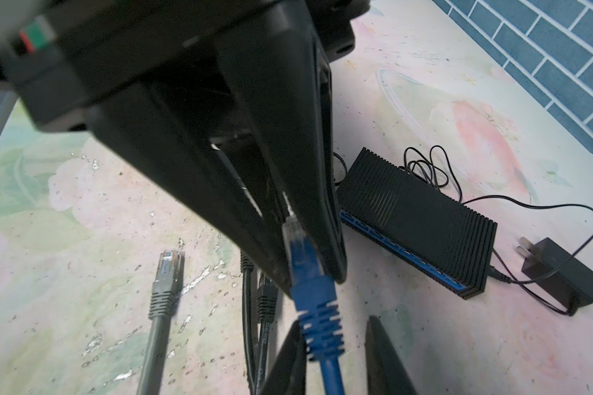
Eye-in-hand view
**Copying the photo's arrangement of the blue plug at (299, 254) and the grey plug at (166, 279) onto a shelf, which side would the blue plug at (299, 254) occupy, right or left?**
Right.

**Reading the scene right to left like a line of text, which comes first, the blue plug at (299, 254) or the adapter?**
The adapter.

**If the camera were centred on the grey plug at (166, 279) and should pan to centre the adapter, which pan direction would be an error, right or left?**
Left.

**Is the claim 'the switch is not on the right side of the photo' correct?**
No.

**If a banner gradually covered the image from the top down, which of the adapter or the switch would be hidden first?**
The switch.

**If the gripper traveled in a straight line from the camera to each object, which trip would be longer, the switch or the blue plug at (299, 254)?**
The switch.

